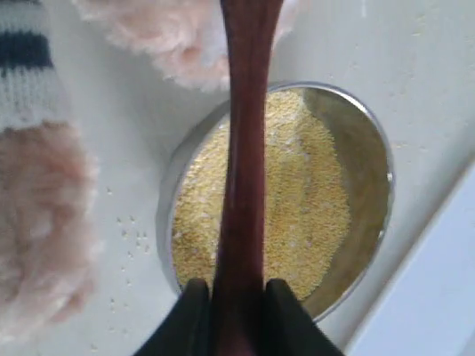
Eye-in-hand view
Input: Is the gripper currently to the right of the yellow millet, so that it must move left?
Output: no
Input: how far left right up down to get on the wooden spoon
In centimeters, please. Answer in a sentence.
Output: For a straight-on approach to the wooden spoon, shift the end effector 0.4 cm right and 7.4 cm up.
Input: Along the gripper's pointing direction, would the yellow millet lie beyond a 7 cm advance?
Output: yes
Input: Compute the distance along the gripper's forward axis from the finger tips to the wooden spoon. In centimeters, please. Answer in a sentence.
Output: Moving straight along its axis, the tool tip reaches the level of the wooden spoon after 0.8 cm.
